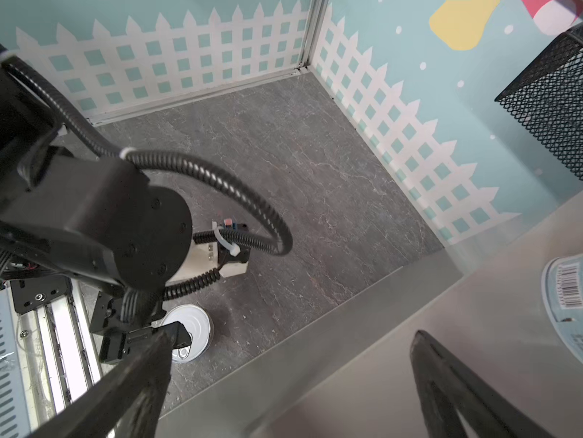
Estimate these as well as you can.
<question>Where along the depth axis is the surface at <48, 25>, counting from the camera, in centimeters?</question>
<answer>Its depth is about 43 cm.</answer>
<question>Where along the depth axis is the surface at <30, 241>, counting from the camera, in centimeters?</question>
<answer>Its depth is about 14 cm.</answer>
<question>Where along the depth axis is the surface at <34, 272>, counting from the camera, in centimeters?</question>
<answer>Its depth is about 40 cm.</answer>
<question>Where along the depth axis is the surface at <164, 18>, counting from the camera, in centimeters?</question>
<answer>Its depth is about 52 cm.</answer>
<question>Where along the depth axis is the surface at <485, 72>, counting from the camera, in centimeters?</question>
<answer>Its depth is about 44 cm.</answer>
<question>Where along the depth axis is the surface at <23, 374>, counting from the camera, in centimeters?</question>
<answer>Its depth is about 36 cm.</answer>
